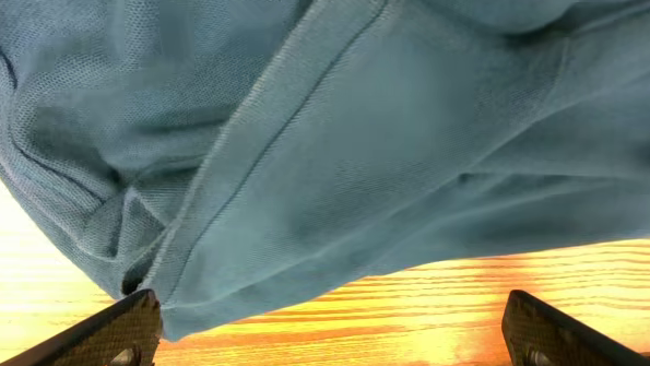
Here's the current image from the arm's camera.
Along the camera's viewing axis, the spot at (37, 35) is 0.14 m out.
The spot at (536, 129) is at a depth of 0.19 m.
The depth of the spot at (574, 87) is 0.17 m.
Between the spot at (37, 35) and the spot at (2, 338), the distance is 0.20 m.
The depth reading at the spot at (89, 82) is 0.15 m.
